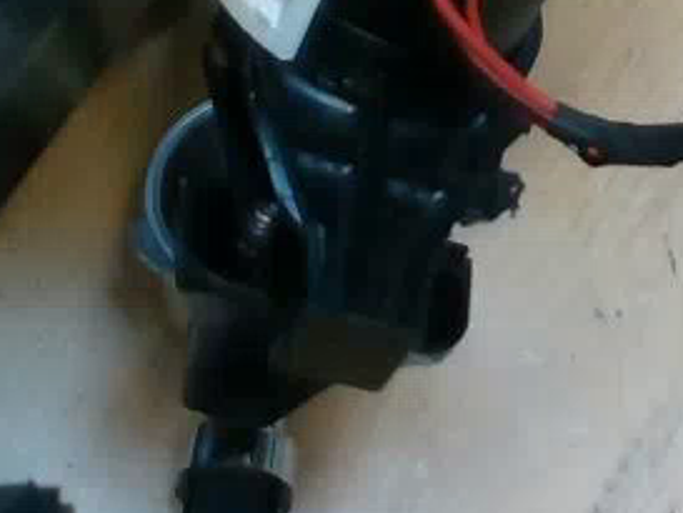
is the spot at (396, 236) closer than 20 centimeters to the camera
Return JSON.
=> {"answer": false}
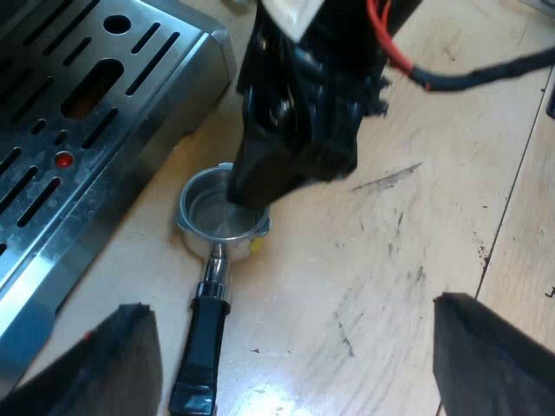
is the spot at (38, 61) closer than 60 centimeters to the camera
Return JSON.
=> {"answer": true}
